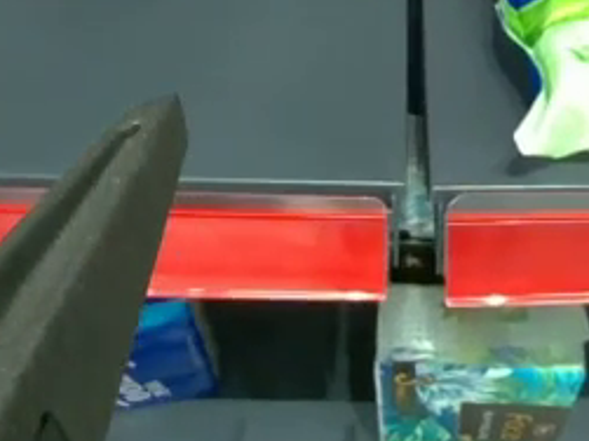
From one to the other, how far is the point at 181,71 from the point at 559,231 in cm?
17.6

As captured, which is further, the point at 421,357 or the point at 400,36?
the point at 421,357

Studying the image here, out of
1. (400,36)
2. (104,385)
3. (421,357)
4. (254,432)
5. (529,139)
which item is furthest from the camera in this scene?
(254,432)

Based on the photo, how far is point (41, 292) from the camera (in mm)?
88

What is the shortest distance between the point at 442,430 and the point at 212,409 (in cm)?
22.4

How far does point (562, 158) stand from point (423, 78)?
75 mm

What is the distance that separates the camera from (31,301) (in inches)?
3.43

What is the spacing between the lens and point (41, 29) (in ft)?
1.202

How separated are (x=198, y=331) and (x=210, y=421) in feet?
0.341

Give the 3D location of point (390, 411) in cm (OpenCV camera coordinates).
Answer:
(6.9, 13.3, 54.8)

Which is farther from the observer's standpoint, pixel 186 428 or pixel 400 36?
pixel 186 428

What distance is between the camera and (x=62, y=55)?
0.355m

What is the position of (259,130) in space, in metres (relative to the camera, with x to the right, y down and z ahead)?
(-0.013, -0.037, 0.316)

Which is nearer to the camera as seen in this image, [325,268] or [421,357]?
[325,268]

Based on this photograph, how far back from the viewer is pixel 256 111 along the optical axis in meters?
0.323

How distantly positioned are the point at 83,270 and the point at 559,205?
0.752 feet

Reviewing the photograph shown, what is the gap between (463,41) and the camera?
0.341 m

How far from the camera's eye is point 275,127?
31.6 centimetres

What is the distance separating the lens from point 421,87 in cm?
33.9

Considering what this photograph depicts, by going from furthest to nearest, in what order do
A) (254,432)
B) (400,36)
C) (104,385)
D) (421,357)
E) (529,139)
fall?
(254,432) > (421,357) > (400,36) > (529,139) > (104,385)

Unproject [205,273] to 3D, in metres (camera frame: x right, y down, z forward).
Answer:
(-0.033, 0.020, 0.309)

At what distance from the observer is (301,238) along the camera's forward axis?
29.7 centimetres

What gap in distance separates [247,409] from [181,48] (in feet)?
1.381
